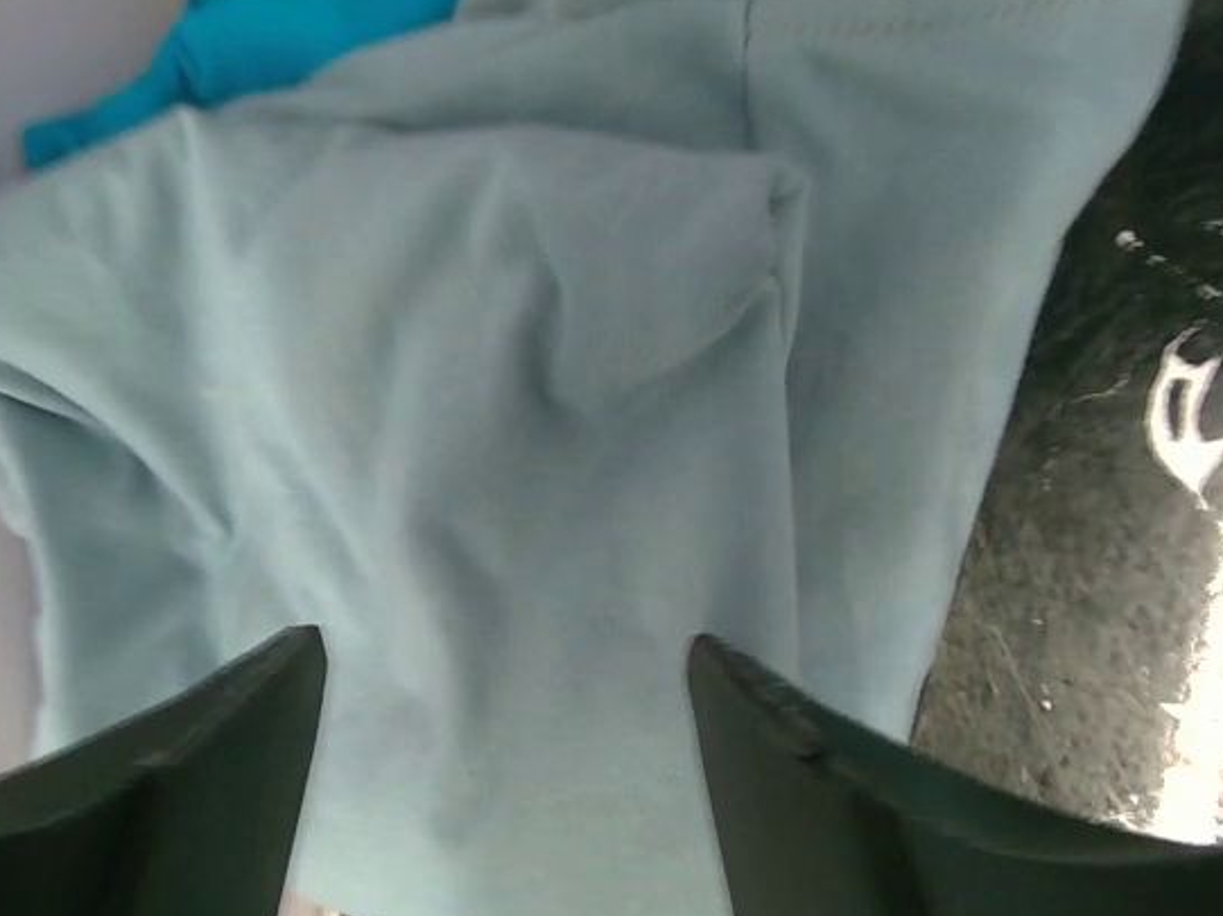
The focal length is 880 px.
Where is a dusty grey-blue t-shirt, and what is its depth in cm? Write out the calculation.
Pixel: (469, 394)
Edges: (52, 170), (970, 530)
Span in pixels = √((970 - 52)² + (530 - 170)²) = 986 px
True span ≈ 18.6 cm
Depth = focal length × true span / span in pixels = 880 × 18.6 / 986 = 16.6 cm
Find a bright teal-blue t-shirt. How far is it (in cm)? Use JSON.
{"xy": [243, 44], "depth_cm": 20.2}
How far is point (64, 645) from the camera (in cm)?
20.9
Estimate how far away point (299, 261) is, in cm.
16.4
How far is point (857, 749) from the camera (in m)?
0.093
